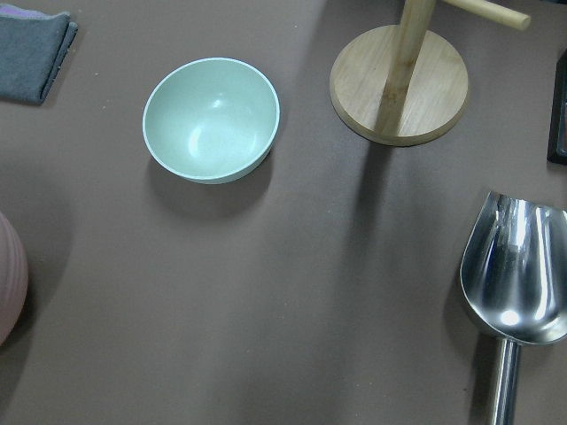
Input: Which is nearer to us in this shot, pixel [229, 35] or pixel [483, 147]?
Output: Pixel [483, 147]
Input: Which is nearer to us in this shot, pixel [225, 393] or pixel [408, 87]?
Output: Pixel [225, 393]
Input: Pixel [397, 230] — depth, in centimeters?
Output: About 40.2 centimeters
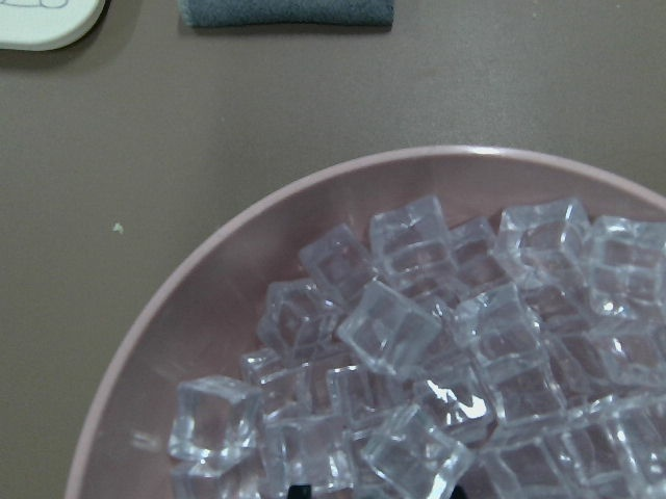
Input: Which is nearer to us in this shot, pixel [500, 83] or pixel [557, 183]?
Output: Pixel [557, 183]
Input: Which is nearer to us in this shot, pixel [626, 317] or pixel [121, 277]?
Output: Pixel [626, 317]
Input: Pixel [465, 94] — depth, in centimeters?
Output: About 25.8 centimeters
